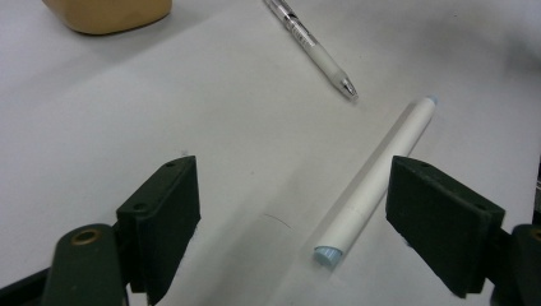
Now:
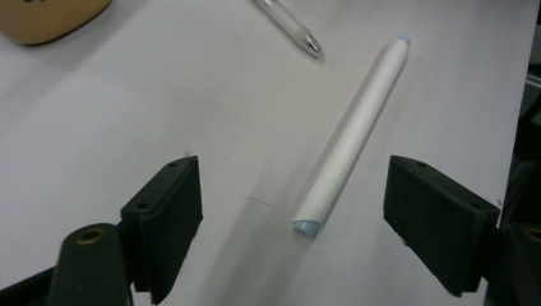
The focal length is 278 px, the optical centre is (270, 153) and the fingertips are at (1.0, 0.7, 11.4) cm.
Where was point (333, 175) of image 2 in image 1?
[360, 207]
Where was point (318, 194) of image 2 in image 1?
[344, 223]
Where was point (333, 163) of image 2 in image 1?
[360, 196]
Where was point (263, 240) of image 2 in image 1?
[279, 262]
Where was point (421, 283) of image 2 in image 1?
out of view
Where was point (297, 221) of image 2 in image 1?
[321, 246]
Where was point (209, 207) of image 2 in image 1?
[225, 216]
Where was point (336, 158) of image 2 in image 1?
[363, 192]
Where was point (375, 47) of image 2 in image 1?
[404, 102]
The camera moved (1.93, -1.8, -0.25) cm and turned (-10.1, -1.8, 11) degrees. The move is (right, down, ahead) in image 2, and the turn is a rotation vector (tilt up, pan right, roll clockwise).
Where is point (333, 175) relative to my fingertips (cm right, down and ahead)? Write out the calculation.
Match in image 1: (360, 207)
Lens distortion: small
With the camera's turn undone = (360, 207) rotated by (10.1, 1.8, -11) degrees = (372, 139)
Disparity in x = 372 - 333 = 39 px
Pixels from centre = 372 - 270 = 102 px
Depth = (focal length · move right - pixels from centre · move ahead) / disparity = (278 · 1.93 - 102 · (-0.25)) / 39 = (536.54 - (-25.5)) / 39 = 562.04 / 39 = 14.4 cm
Right of the camera = (x - centre x) · depth / focal length = (333 - 270) · 14.4 / 278 = 3.3 cm
Down from the camera = (y - centre y) · depth / focal length = (175 - 153) · 14.4 / 278 = 1.1 cm
Offset = (right, down, depth) - fingertips = (3.3, 1.1, 14.4) - (1.0, 0.7, 11.4) = (2.3, 0.4, 3.0) cm
Between the fingers? no
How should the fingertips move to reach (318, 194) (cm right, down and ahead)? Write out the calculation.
Match in image 1: (344, 223)
Lens distortion: small
With the camera's turn undone = (344, 223) rotated by (10.1, 1.8, -11) degrees = (359, 157)
Disparity in x = 359 - 318 = 41 px
Pixels from centre = 359 - 270 = 89 px
Depth = (focal length · move right - pixels from centre · move ahead) / disparity = (278 · 1.93 - 89 · (-0.25)) / 41 = (536.54 - (-22.25)) / 41 = 558.79 / 41 = 13.6 cm
Right of the camera = (x - centre x) · depth / focal length = (318 - 270) · 13.6 / 278 = 2.3 cm
Down from the camera = (y - centre y) · depth / focal length = (194 - 153) · 13.6 / 278 = 2.0 cm
Offset = (right, down, depth) - fingertips = (2.3, 2.0, 13.6) - (1.0, 0.7, 11.4) = (1.3, 1.3, 2.2) cm
Between the fingers? no
